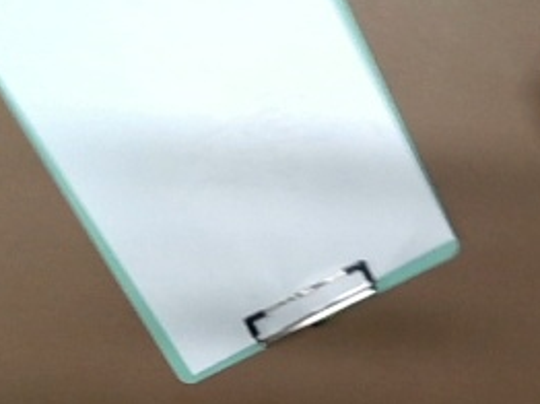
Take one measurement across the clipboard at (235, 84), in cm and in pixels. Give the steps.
True size ≈ 22.3 cm
Endpoints: (53, 176), (356, 24)
Apparent size = √((356 − 53)² + (176 − 24)²) = 339 px
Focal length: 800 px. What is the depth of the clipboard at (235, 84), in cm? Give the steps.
Distance from the camera = focal length × true size / apparent size = 800 × 22.3 / 339 = 52.6 cm
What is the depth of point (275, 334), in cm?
56.8
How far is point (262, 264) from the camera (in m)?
0.556
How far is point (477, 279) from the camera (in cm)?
56.5
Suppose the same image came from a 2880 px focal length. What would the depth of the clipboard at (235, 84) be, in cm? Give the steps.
Distance from the camera = focal length × true size / apparent size = 2880 × 22.3 / 339 = 189.5 cm
